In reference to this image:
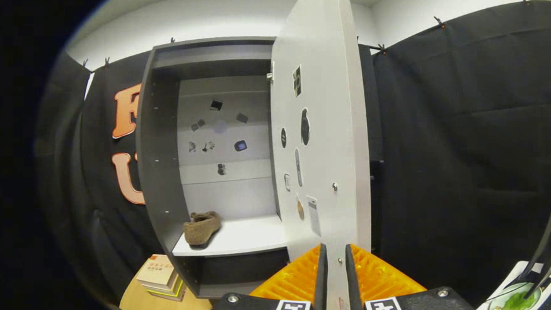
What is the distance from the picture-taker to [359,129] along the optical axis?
14.5 centimetres

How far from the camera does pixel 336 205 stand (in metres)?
0.178

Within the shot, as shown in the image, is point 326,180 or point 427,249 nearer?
point 326,180

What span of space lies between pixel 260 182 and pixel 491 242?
1024 mm

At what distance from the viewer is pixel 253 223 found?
2.219ft

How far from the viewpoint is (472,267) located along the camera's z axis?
462 millimetres

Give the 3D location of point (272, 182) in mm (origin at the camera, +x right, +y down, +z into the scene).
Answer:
(-13, 120, 787)

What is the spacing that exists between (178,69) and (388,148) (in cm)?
100.9

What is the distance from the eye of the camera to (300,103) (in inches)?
10.27

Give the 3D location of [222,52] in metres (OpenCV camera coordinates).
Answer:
(-0.177, -0.340, 0.530)

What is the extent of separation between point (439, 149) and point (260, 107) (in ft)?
2.591

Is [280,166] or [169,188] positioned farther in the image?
[169,188]

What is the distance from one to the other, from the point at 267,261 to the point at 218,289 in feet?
0.778

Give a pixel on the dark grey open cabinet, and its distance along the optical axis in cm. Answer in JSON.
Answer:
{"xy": [165, 133], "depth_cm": 60.0}

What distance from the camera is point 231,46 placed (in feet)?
1.750

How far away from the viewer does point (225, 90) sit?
2.526ft

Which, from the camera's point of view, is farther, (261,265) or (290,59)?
(261,265)

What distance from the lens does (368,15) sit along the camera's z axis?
1.017 meters
